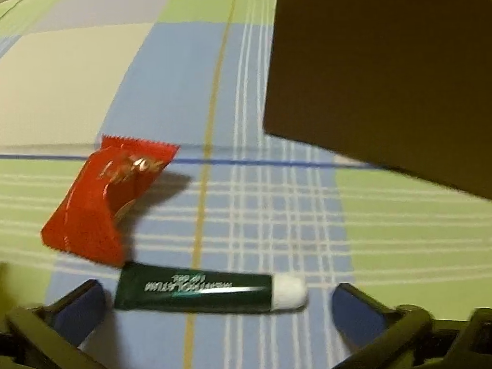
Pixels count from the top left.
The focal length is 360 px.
[request] If arms enter from the left and right edges of the photo and the nearer arm always does the grasp, should the right arm take the large brown box at (400, 65)?
[reply] yes
[request] Suppose another picture is butted against this photo's right edge. Is the dark green lip gel tube nearer that shared border than the opposite edge?
[reply] no
